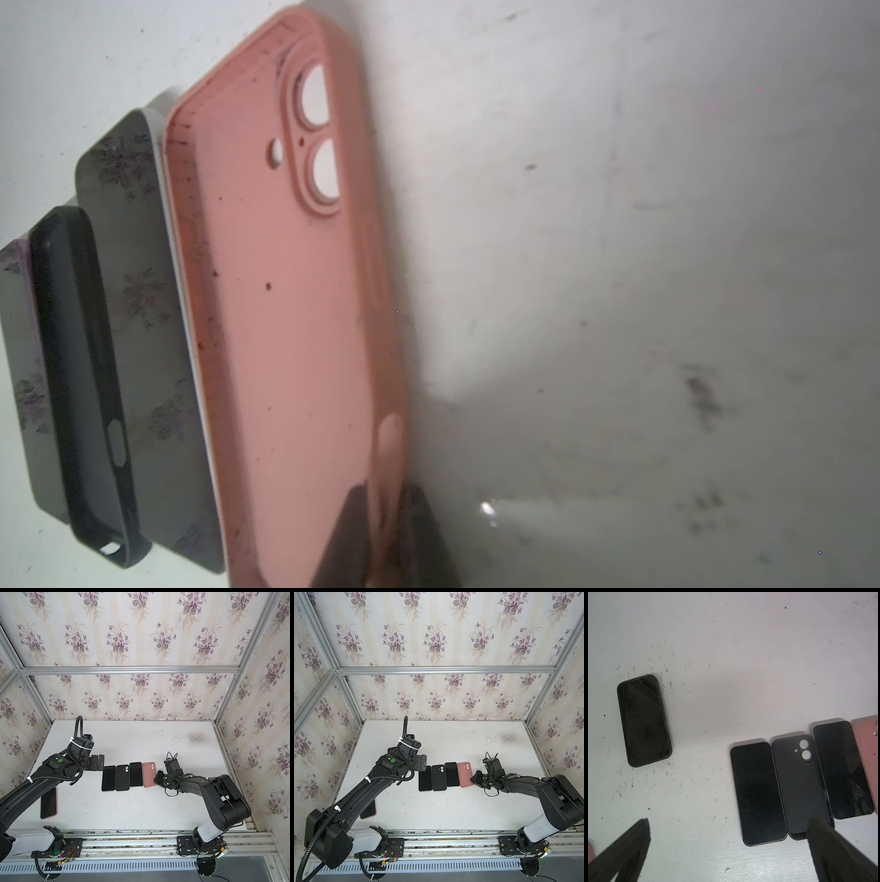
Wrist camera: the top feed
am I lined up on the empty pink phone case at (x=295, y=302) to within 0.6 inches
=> no
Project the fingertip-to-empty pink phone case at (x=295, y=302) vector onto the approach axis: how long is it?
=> 1.3 inches
